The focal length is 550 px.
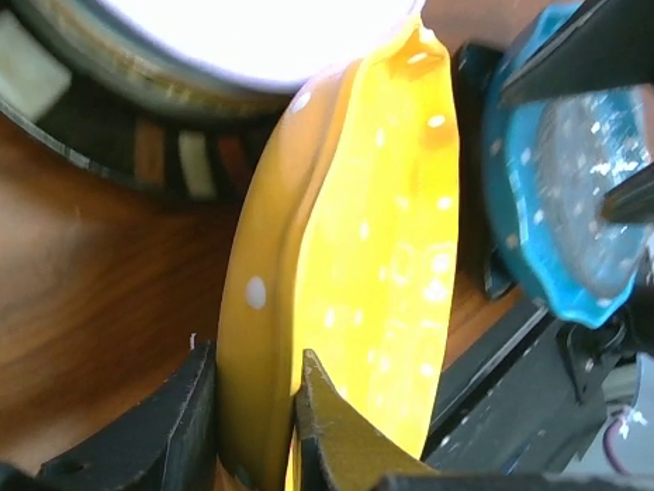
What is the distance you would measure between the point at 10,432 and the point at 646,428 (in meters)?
0.599

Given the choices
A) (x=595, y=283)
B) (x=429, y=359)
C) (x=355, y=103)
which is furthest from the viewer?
(x=595, y=283)

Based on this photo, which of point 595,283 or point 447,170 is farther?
point 595,283

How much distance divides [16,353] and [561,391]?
41.2cm

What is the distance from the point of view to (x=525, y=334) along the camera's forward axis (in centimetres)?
42.7

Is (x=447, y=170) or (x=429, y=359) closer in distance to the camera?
(x=447, y=170)

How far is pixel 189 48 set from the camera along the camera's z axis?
15.1 centimetres

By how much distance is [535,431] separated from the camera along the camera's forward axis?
0.420 meters

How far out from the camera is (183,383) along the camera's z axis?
0.107m

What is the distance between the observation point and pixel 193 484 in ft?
0.295

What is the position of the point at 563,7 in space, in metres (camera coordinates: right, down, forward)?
(0.136, -0.137, 0.329)

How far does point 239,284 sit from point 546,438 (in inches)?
15.38

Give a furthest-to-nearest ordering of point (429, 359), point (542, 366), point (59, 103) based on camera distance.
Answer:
1. point (542, 366)
2. point (429, 359)
3. point (59, 103)

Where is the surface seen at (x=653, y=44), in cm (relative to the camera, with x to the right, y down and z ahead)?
(14.9, -9.2, 26.4)

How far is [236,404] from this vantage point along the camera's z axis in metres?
0.116

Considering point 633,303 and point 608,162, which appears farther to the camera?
point 633,303

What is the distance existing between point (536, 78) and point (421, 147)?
0.251 feet

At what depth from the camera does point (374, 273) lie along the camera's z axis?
21.4 centimetres

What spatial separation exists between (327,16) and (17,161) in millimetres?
125

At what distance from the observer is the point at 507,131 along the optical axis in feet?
0.957

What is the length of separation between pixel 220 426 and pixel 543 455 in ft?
1.243

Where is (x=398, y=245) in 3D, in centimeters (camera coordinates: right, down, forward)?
(3.0, 0.0, 23.2)

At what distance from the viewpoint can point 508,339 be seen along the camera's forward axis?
410 millimetres
